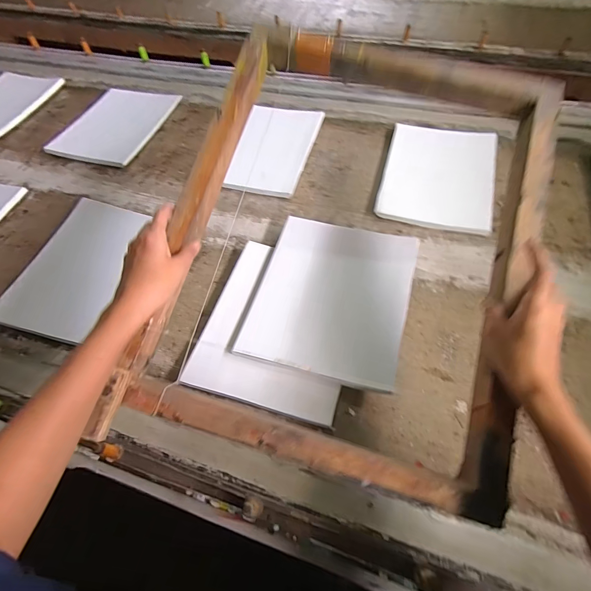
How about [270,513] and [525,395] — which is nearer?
[525,395]

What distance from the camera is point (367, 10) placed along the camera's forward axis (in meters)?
1.215

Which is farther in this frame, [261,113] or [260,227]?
[261,113]

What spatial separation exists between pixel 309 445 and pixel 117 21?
1.652 m

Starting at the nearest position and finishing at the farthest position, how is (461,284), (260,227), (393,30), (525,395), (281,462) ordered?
(525,395), (281,462), (461,284), (260,227), (393,30)

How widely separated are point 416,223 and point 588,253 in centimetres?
27.9

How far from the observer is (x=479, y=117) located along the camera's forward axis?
2.427 feet

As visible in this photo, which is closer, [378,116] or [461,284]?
[461,284]

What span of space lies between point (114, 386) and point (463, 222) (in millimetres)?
586

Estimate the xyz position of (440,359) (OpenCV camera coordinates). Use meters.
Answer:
(0.209, 0.093, 0.486)

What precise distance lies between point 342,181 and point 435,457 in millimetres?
515

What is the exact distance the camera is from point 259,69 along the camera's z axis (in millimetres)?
450

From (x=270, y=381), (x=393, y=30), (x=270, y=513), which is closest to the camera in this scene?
(x=270, y=513)

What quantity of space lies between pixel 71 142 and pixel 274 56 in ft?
2.027

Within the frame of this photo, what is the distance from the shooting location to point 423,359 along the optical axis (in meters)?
0.489

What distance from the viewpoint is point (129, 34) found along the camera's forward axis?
4.190 feet

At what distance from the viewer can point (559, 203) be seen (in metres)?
0.618

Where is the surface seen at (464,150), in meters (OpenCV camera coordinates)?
(0.344, -0.295, 0.683)

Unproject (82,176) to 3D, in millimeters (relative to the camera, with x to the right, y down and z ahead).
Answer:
(-472, -264, 746)

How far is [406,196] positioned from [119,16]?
135.1cm

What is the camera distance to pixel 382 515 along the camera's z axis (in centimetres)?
39.3

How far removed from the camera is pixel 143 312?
0.315m

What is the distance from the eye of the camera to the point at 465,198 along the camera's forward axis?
0.617 meters
